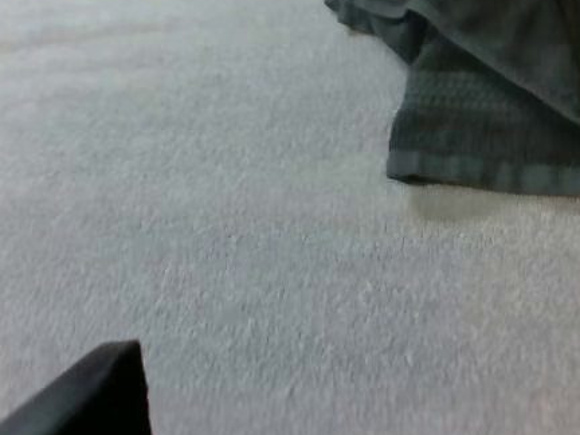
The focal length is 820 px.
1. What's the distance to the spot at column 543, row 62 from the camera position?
approximately 47.6 cm
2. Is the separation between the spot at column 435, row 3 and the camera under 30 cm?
no
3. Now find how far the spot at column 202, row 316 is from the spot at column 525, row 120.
approximately 22.7 cm
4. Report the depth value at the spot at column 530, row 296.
approximately 43.0 cm
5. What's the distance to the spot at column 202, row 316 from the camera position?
approximately 50.0 cm
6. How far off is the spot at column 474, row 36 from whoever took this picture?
approximately 49.3 cm
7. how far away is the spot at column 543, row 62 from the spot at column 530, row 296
approximately 14.3 cm
